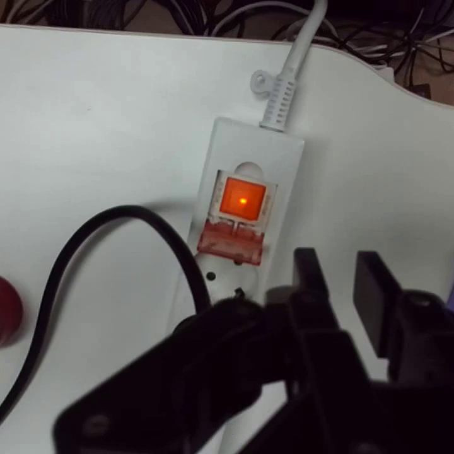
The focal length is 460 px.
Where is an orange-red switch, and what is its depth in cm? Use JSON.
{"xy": [242, 199], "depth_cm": 26.0}
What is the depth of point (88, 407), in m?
0.086
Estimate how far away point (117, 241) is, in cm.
29.3
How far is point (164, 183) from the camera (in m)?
0.284
